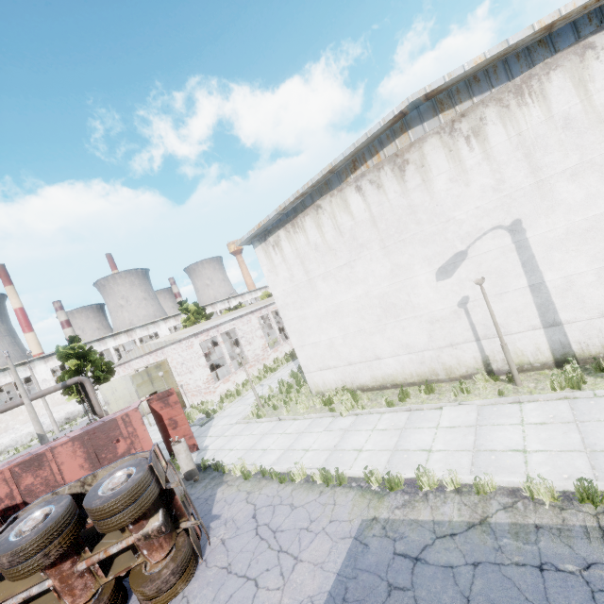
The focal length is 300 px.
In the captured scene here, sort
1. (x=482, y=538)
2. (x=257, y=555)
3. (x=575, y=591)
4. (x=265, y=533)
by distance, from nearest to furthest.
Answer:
(x=575, y=591) < (x=482, y=538) < (x=257, y=555) < (x=265, y=533)

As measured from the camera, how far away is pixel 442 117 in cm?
895

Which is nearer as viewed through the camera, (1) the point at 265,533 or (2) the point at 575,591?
(2) the point at 575,591

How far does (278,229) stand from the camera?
1306cm

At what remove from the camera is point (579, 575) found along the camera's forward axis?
13.3 feet

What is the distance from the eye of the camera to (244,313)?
2559cm

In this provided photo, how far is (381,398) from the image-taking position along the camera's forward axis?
1152 cm

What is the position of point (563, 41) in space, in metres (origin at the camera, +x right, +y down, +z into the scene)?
(6.31, -6.29, 7.28)

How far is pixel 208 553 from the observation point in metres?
7.13

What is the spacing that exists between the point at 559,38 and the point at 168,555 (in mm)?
15161

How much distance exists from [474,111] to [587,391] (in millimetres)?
7870

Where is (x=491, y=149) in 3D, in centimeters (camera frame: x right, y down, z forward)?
(534, -430, 852)

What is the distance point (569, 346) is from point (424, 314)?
399 cm

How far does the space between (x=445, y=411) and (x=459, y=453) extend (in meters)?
1.91

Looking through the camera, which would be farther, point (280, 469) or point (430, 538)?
point (280, 469)

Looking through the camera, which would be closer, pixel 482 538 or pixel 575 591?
pixel 575 591

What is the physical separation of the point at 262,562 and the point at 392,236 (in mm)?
9671

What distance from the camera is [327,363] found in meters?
13.4

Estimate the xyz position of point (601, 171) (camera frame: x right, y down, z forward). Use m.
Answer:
(7.41, -3.23, 7.47)

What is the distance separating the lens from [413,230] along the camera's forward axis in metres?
10.1

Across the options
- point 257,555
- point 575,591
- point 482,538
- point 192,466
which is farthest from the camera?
point 192,466

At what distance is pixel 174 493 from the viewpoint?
7.09 meters

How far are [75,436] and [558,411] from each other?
14875mm
